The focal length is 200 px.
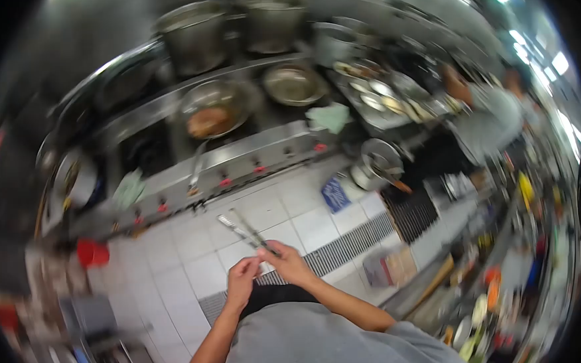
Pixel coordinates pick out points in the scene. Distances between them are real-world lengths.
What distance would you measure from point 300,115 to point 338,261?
108.3 cm

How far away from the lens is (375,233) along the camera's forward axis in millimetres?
1588

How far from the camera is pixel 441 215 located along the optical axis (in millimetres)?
1658

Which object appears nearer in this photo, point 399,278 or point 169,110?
point 169,110

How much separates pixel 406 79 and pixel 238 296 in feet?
5.059

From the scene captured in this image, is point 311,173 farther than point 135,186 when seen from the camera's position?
Yes

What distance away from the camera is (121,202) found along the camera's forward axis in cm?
67.8

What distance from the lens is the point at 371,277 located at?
4.448ft

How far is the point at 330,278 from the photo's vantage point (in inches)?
54.44

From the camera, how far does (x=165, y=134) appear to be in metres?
0.821

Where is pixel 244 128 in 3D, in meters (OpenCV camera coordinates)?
(-0.197, -0.231, 0.843)

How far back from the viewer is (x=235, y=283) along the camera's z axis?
403 millimetres

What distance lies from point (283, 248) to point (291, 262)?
0.151 ft

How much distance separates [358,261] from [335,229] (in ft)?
1.035

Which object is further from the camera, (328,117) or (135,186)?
(328,117)

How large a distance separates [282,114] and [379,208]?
48.95 inches

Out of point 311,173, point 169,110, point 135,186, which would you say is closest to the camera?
point 135,186

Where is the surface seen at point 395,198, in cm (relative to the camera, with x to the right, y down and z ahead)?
(98.8, 15.0, 173.5)

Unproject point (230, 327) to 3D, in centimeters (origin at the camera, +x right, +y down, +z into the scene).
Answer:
(-13.0, 32.2, 35.2)

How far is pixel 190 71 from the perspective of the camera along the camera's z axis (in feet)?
2.702

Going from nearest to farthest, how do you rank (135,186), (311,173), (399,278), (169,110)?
(135,186) → (169,110) → (399,278) → (311,173)

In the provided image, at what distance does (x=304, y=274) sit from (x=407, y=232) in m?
1.648

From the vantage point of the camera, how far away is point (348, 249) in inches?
58.19
